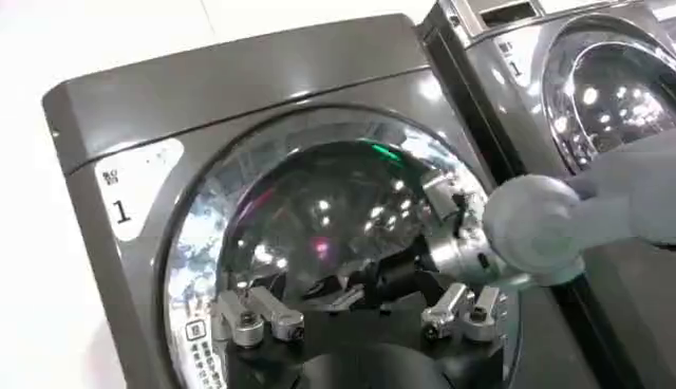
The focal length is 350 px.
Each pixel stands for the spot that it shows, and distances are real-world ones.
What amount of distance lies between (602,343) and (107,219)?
2.684 ft

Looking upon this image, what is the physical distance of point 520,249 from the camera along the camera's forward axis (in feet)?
1.06

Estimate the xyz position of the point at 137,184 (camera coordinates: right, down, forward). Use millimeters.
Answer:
(-266, -14, 466)

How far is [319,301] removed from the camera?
18.12 inches

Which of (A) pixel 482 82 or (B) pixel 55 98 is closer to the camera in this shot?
(B) pixel 55 98

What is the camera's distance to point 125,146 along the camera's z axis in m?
0.47

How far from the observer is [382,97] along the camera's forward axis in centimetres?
59.9

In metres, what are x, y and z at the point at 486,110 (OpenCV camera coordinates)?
(0.301, -0.168, 0.692)

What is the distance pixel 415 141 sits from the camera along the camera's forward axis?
576 mm

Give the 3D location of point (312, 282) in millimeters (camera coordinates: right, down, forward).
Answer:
(-35, 130, 514)

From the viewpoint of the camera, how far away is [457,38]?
71.1 cm

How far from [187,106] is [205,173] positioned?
0.353 ft

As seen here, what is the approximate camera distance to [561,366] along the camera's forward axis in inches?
22.77

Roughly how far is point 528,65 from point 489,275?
0.58 metres

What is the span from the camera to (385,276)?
40.2 centimetres

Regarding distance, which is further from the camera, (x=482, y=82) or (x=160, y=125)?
(x=482, y=82)

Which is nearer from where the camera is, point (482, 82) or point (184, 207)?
point (184, 207)

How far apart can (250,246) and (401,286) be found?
23.1 centimetres

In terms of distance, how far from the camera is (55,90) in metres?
0.48

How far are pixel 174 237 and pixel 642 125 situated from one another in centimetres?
113.5

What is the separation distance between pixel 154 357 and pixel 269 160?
0.29 m
